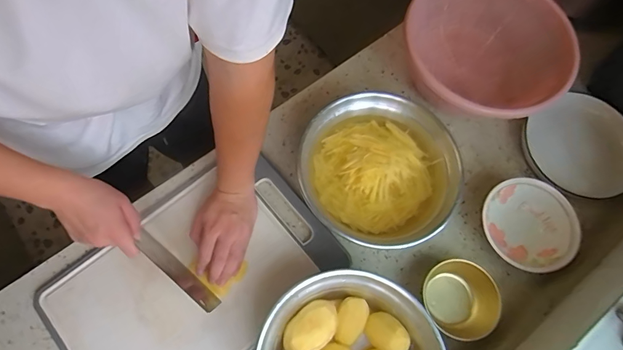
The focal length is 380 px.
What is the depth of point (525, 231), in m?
0.597
